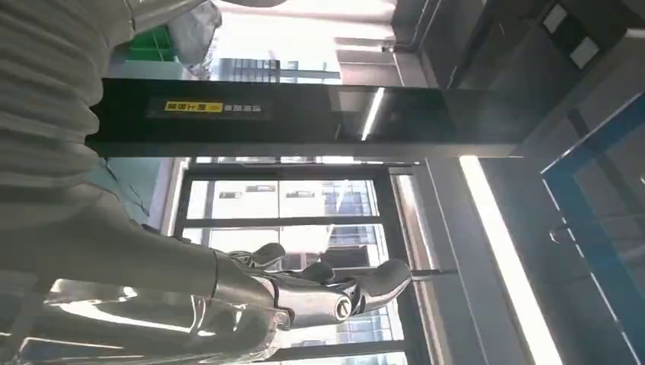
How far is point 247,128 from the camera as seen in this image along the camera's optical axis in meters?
0.542

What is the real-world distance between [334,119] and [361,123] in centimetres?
4.8

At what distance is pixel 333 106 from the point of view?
23.04 inches

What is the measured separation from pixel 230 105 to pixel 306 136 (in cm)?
14.5

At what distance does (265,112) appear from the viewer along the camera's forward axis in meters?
0.562

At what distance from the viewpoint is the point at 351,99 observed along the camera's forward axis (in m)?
0.599

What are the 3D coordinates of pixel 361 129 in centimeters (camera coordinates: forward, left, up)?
(56.2, -6.6, 9.4)

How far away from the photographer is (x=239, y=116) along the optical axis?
0.553 metres

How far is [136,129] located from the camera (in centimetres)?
52.1

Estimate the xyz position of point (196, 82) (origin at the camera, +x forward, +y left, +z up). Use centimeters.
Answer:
(58.6, 22.6, 18.3)

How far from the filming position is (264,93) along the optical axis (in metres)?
0.587

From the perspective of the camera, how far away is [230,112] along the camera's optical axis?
1.821 feet

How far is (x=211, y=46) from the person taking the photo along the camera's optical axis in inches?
25.33

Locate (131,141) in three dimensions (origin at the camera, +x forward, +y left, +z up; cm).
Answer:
(50.9, 29.7, 6.7)
